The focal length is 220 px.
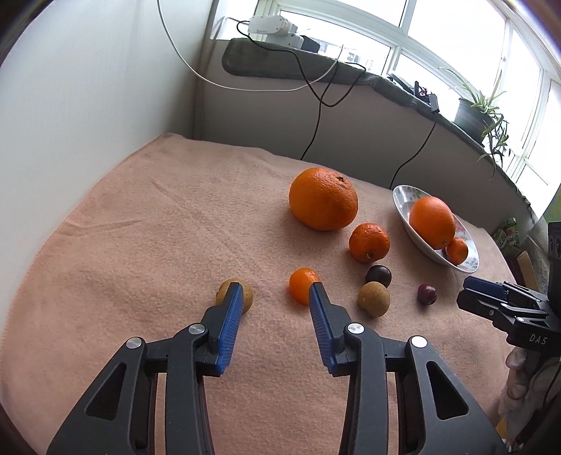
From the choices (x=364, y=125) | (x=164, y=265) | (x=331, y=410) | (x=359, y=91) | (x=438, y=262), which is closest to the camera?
(x=331, y=410)

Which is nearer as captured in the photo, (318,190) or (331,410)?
(331,410)

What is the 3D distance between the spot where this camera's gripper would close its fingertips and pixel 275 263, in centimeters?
4.9

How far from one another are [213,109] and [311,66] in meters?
0.228

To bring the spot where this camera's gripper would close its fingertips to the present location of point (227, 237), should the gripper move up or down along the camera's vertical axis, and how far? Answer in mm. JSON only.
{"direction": "up", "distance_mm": 31}

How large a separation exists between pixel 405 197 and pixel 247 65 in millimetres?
382

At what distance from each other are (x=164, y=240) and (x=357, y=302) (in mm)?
171

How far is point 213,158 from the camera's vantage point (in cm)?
27.6

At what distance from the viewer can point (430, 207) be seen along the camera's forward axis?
213 mm

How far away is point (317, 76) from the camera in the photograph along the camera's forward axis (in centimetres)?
33.7

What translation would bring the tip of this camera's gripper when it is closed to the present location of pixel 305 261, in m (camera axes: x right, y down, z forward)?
(0.026, -0.009, 0.057)

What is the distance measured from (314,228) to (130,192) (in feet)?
0.662

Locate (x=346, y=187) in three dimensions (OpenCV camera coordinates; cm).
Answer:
(6.9, -4.5, 20.2)

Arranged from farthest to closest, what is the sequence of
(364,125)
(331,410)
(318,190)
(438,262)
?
(364,125) > (438,262) > (318,190) > (331,410)

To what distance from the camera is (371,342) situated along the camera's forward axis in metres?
0.064

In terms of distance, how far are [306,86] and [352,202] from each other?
0.994 ft

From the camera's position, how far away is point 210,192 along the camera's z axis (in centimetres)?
22.4

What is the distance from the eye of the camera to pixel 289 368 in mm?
117

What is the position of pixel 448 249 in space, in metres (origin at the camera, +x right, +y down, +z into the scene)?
(0.222, 0.021, 0.213)

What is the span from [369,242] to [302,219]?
0.069m

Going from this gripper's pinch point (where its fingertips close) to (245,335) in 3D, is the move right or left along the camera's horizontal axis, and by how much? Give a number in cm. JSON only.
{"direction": "left", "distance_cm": 2.0}

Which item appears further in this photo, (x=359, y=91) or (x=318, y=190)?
(x=359, y=91)

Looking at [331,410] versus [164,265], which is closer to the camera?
[331,410]

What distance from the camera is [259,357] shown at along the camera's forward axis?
0.118 meters

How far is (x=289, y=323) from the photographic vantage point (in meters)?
0.140

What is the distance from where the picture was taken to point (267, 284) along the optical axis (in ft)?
0.530

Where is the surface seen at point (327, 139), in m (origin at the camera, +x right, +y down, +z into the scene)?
(0.110, -0.201, 0.426)
